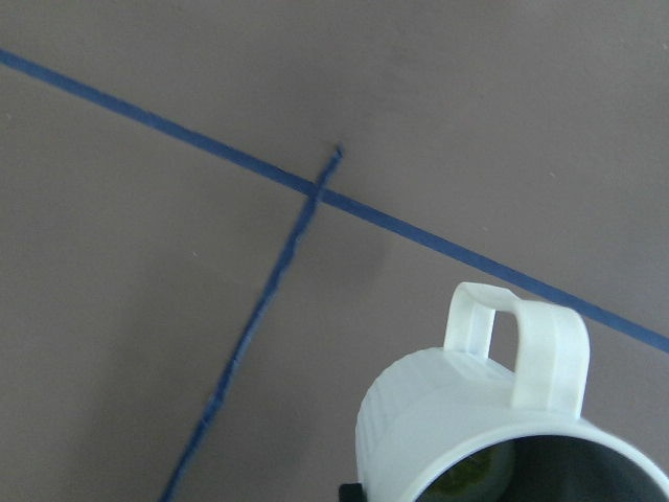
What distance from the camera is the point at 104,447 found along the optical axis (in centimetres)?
32.0

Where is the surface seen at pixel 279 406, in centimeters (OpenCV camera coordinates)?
(-3.7, 10.2, 32.7)

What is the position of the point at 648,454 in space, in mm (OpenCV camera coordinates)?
(219, 140, 337)

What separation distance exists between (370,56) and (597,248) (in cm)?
20.8

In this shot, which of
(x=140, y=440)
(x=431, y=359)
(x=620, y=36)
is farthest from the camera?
(x=620, y=36)

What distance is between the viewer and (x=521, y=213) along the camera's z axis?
0.34 metres

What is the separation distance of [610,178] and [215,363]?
0.30 metres

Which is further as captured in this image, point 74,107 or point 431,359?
point 74,107

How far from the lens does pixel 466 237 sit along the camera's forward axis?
1.106 ft

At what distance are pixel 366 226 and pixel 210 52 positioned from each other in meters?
0.16

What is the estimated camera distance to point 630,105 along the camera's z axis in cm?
34.6

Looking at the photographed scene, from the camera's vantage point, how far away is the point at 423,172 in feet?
1.11

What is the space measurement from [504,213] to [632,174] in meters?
0.10

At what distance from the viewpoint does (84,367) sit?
0.32 meters

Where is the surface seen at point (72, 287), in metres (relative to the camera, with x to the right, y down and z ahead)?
(-0.175, 0.022, 0.324)

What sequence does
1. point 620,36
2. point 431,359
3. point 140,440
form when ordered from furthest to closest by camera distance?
point 620,36
point 140,440
point 431,359

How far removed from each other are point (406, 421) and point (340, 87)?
0.828 ft

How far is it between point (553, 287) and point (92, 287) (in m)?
0.32

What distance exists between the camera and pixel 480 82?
1.121 ft

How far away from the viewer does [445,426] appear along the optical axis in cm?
13.8

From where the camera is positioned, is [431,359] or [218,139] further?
[218,139]

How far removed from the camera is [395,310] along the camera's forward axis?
1.091ft
